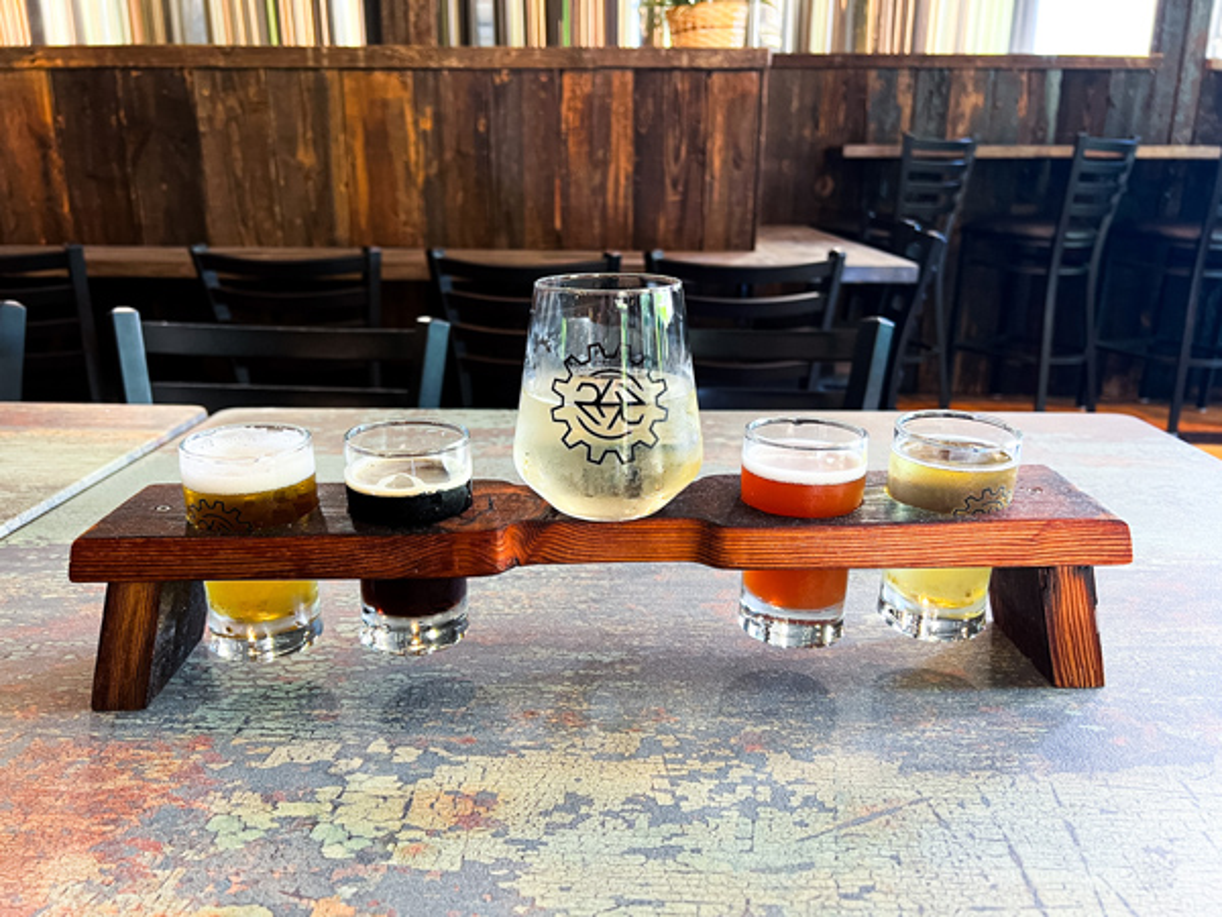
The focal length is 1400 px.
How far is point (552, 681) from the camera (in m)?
1.315
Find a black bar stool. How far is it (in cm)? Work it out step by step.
Position in the image: (1049, 265)
Endpoints: (994, 386), (1102, 139)
Size in pixels = √((1102 − 994)² + (386 − 139)²) = 270 px
Physical size ≈ 74.8 cm
Distance = focal length × physical size / size in pixels = 1400 × 74.8 / 270 = 387.9 cm
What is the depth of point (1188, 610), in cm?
138.5
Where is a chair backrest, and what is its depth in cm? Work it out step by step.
Position in the image: (284, 349)
Endpoints: (121, 357), (442, 365)
Size in pixels = √((442 − 121)² + (365 − 357)²) = 321 px
Physical size ≈ 45.5 cm
Distance = focal length × physical size / size in pixels = 1400 × 45.5 / 321 = 198.4 cm
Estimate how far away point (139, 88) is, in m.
3.150
